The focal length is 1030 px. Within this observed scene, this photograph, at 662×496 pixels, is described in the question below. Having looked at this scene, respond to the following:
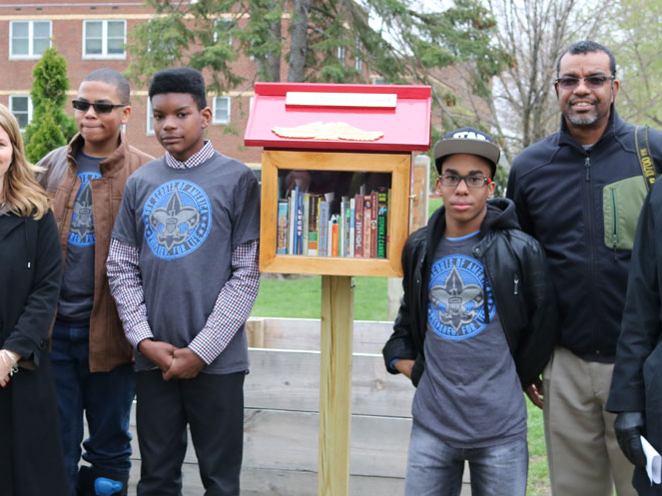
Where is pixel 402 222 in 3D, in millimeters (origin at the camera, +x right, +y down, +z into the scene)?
(282, -101, 4075)

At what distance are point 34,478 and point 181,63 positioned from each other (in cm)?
1636

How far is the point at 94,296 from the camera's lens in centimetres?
443

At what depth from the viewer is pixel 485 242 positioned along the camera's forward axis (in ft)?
12.6

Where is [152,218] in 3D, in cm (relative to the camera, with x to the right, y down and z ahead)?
(-73, -12, 420)

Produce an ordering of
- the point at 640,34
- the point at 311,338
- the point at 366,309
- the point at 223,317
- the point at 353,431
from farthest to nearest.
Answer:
the point at 640,34 → the point at 366,309 → the point at 311,338 → the point at 353,431 → the point at 223,317

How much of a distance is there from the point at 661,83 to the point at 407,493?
63.2ft

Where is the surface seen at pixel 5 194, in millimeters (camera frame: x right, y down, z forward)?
(-1337, -221, 4207)

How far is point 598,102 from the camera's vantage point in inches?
154

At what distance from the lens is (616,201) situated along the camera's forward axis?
3.87 m

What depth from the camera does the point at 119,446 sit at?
4652 millimetres

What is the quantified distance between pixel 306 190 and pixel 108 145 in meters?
1.01

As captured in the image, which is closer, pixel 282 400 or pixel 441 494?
pixel 441 494

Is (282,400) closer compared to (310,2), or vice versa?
(282,400)

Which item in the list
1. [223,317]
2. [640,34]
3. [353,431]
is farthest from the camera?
[640,34]

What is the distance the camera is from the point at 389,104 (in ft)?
13.6

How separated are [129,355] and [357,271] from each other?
112 centimetres

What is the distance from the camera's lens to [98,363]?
4369 mm

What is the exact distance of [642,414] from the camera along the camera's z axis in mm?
3397

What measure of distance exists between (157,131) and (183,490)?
2.20m

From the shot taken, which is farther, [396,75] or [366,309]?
[396,75]

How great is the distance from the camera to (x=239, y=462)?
13.9 ft

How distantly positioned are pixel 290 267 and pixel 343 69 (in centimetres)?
1400
